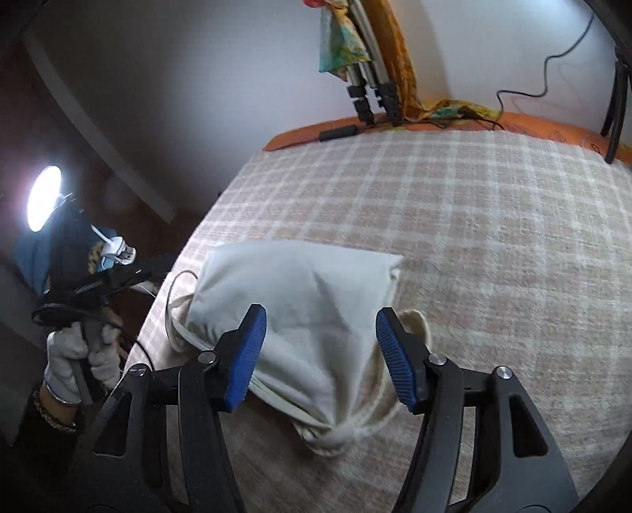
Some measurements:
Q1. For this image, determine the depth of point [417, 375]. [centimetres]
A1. 6.4

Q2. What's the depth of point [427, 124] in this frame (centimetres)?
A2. 29.9

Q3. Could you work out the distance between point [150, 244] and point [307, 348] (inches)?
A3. 59.9

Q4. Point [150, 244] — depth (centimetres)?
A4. 127.4

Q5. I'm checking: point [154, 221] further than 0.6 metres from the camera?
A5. Yep.

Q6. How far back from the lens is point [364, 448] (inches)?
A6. 5.0

